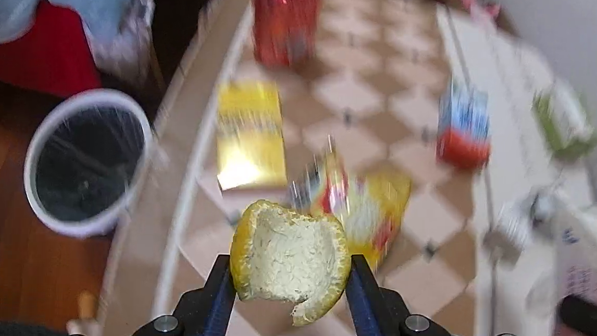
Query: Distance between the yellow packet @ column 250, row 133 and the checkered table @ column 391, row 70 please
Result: ~0.191m
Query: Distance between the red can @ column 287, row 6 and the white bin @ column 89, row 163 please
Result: ~0.534m
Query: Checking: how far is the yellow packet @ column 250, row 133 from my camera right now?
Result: I'd say 0.279m.
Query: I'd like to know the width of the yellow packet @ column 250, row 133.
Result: Around 0.060m, I'd say.
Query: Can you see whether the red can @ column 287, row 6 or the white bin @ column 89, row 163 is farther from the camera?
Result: The white bin, it's more distant.
